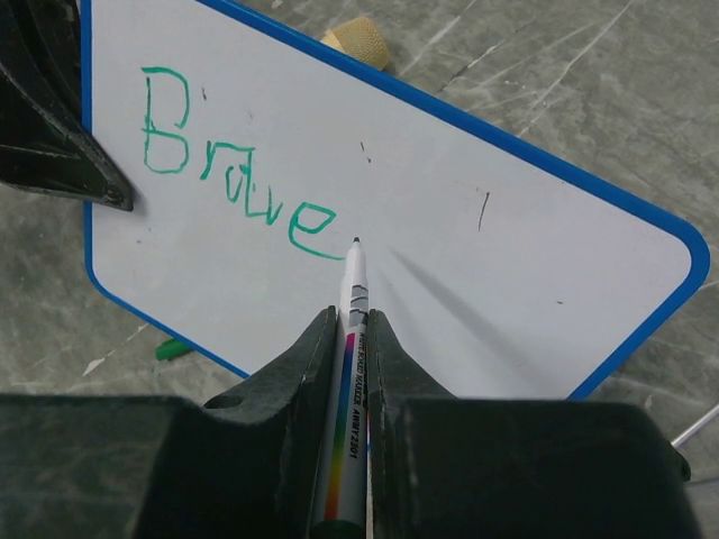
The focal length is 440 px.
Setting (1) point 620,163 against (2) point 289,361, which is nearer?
(2) point 289,361

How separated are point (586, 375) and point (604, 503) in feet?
0.66

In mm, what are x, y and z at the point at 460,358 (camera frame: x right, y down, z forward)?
(47, 47, 228)

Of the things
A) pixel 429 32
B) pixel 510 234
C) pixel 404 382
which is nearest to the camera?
pixel 404 382

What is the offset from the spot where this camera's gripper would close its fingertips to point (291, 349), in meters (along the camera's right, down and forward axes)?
(-0.014, 0.002, -0.041)

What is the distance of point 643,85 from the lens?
0.995ft

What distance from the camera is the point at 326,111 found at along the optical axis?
0.643ft

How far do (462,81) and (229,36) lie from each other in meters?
0.20

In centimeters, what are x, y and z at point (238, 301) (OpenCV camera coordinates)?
(-7.7, 2.0, 26.1)

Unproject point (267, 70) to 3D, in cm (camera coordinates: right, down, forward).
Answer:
(-4.5, -8.8, 19.6)

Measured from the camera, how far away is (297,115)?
20.1 centimetres

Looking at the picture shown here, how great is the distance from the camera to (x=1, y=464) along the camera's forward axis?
0.03 m

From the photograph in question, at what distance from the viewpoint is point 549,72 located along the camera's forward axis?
0.32 meters

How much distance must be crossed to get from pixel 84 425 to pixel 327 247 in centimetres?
19.4

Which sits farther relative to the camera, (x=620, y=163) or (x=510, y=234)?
(x=620, y=163)

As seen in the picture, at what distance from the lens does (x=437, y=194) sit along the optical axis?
196mm

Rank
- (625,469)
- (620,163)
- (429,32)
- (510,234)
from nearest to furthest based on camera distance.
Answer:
(625,469), (510,234), (620,163), (429,32)

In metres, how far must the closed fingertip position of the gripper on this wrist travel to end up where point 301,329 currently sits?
0.11

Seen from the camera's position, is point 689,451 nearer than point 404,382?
No

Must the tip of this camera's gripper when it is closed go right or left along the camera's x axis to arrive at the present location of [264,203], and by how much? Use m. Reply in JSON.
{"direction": "left", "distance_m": 0.048}

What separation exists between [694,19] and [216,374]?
43.2 centimetres

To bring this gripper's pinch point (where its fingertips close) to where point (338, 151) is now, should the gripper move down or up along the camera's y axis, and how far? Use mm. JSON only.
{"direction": "up", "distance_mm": 72}

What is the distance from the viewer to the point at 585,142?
1.002 ft

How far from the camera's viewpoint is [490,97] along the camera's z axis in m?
0.33

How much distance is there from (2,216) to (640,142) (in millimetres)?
575

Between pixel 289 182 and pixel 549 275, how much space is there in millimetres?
130

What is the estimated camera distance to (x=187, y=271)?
0.868 feet
